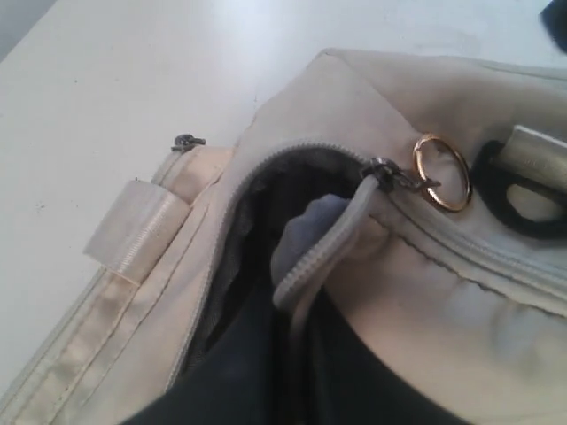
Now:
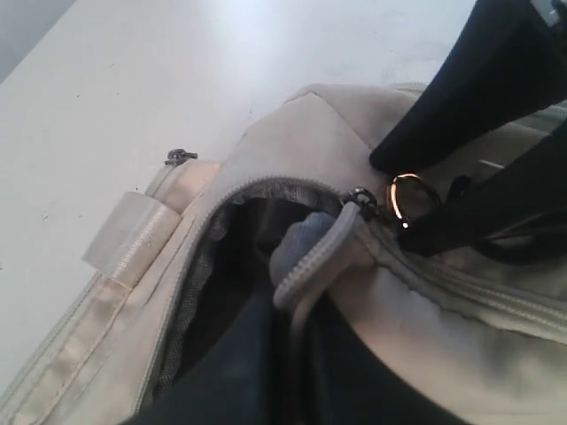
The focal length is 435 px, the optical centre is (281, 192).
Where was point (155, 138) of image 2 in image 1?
[156, 126]
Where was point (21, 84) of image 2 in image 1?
[17, 69]
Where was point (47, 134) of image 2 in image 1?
[43, 121]
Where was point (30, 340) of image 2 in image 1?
[25, 337]
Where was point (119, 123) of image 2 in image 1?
[118, 110]
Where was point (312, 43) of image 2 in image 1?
[320, 28]
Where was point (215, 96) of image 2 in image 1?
[219, 83]
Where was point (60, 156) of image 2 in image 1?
[57, 144]
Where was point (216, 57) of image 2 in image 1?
[220, 42]
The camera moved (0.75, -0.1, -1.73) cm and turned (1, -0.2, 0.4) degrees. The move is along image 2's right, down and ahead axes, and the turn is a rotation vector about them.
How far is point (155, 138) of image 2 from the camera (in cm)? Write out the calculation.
In image 1: (156, 126)
Lens distortion: small
Corrected for the turn = (156, 126) rotated by (-1, 0.2, -0.4) degrees = (158, 135)
Parallax in x = 158 - 155 = 3 px, too small to triangulate
Depth by eye ≈ 42.4 cm
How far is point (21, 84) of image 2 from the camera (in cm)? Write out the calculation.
In image 1: (17, 69)
Lens distortion: small
Corrected for the turn = (17, 69) rotated by (-1, 0.2, -0.4) degrees = (19, 79)
Parallax in y = 79 - 84 = -5 px, too small to triangulate
Depth by eye ≈ 49.3 cm
